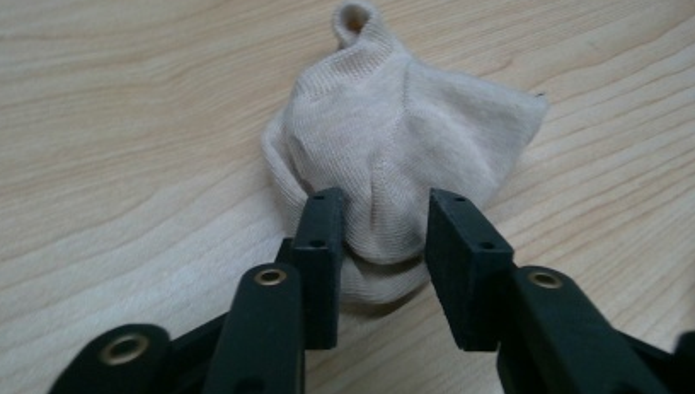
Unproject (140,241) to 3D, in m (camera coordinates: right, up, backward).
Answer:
(-0.062, -0.013, -0.110)

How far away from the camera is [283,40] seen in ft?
0.518

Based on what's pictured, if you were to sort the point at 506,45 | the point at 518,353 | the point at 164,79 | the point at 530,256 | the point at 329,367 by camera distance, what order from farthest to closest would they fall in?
the point at 506,45, the point at 164,79, the point at 530,256, the point at 329,367, the point at 518,353

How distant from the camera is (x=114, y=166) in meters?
0.122

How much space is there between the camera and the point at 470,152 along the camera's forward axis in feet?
0.347

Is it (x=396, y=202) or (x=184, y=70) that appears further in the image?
(x=184, y=70)

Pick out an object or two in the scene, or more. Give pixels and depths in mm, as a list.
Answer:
- bunched sock [396,156]: 106 mm

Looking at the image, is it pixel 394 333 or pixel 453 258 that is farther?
pixel 394 333

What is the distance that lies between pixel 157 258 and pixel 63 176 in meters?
0.045

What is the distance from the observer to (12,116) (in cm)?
12.7

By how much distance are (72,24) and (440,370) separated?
0.189m

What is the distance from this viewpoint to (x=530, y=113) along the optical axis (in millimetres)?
106

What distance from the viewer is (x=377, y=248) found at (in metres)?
0.099

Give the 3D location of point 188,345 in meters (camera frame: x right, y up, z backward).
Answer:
(-0.027, -0.025, -0.061)

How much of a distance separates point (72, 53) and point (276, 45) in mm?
79

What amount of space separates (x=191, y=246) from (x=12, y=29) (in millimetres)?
124

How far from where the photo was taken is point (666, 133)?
0.494ft

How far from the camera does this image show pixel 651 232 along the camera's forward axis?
0.416 feet
